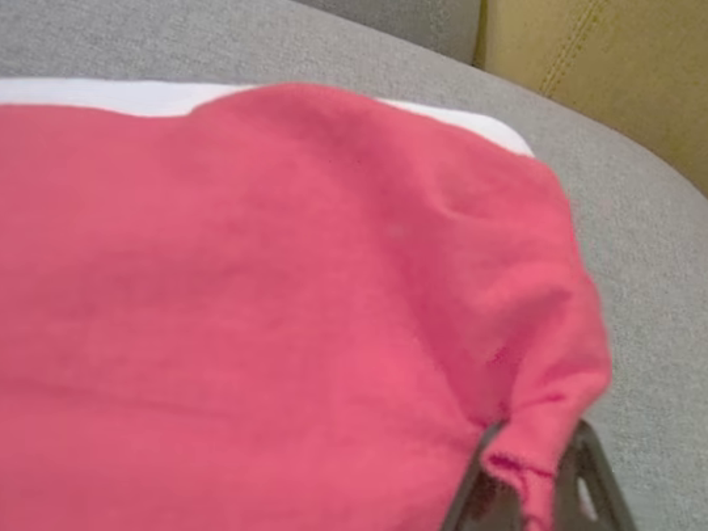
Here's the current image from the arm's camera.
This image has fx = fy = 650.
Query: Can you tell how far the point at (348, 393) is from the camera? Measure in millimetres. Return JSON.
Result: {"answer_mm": 148}
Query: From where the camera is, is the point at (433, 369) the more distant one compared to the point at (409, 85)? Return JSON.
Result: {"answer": false}
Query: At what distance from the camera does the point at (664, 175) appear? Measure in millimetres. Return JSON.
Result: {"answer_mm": 326}
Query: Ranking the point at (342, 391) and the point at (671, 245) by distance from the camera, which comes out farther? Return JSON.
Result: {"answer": "point at (671, 245)"}
